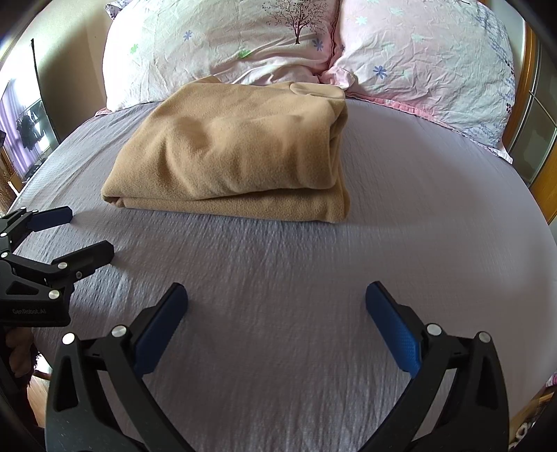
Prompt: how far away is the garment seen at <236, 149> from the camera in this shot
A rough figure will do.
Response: 0.11 meters

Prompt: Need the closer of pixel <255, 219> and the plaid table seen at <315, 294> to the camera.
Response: I can't tell, because I don't see any plaid table.

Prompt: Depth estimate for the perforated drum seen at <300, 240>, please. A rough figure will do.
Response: I don't see the perforated drum anywhere in the frame.

